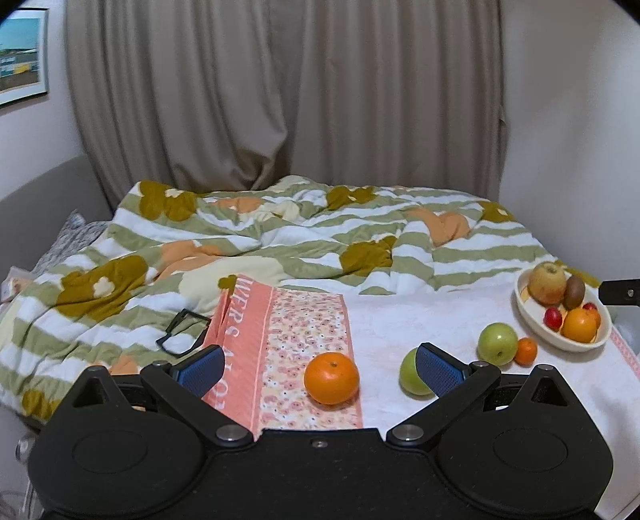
How far away does the point at <350, 40> sit from the point where this was shot?
=> about 40.1 inches
How far away does the point at <361, 42> sit from the point where this was shot?
=> about 40.5 inches
How far away does the point at <572, 249> sit from the point where this was shot?
=> about 33.7 inches
How far away does the point at <103, 211> sit from the point where this was shot?
=> about 49.0 inches
